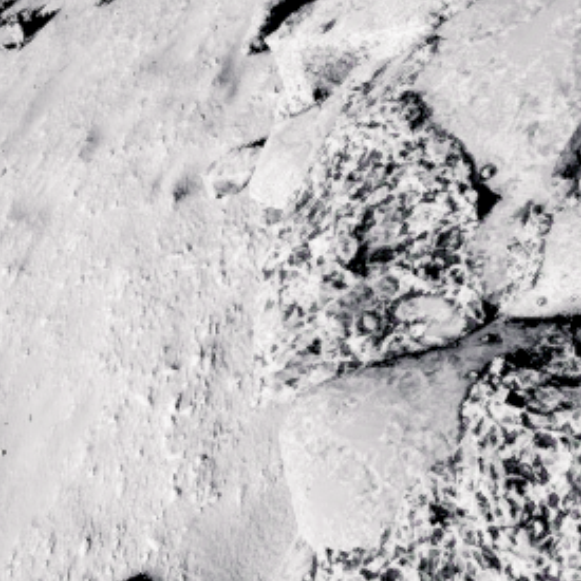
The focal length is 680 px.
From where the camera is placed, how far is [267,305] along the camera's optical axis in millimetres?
3713

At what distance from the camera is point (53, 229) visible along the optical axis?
6721mm

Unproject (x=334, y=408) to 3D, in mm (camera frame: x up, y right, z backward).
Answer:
(-522, 214, -3223)

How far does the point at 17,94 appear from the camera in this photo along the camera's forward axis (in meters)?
10.1

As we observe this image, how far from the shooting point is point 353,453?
3.03 m

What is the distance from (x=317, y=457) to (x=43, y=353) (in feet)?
10.7

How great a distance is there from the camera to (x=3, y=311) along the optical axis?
256 inches

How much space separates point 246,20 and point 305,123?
2.81 meters

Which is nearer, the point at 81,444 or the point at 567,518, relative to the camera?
the point at 567,518

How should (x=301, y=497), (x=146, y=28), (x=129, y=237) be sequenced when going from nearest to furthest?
1. (x=301, y=497)
2. (x=129, y=237)
3. (x=146, y=28)

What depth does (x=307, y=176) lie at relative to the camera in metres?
4.12

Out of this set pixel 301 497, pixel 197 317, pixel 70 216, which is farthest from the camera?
pixel 70 216

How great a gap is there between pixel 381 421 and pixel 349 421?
0.17 metres

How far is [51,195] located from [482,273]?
5337mm

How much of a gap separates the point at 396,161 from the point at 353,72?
3.87ft

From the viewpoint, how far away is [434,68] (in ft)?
12.0

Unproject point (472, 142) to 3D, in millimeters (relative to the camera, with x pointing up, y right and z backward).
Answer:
(753, 918, -3281)

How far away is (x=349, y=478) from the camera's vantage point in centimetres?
299

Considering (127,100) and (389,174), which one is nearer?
(389,174)

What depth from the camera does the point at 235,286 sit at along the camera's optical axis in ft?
14.8

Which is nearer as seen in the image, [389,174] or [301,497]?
[301,497]

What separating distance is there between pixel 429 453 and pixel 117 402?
2604 mm

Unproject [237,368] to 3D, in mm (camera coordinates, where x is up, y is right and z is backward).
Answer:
(-434, -301, -4148)
